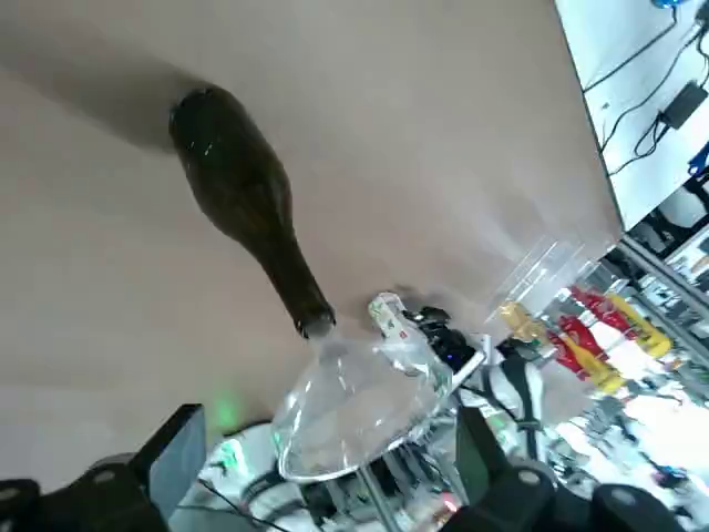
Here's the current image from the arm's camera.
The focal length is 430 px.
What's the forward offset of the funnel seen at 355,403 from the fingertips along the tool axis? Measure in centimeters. 12.1 centimeters
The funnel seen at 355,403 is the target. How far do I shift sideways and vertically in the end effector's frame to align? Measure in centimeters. 0.5 centimeters to the right; 5.2 centimeters down
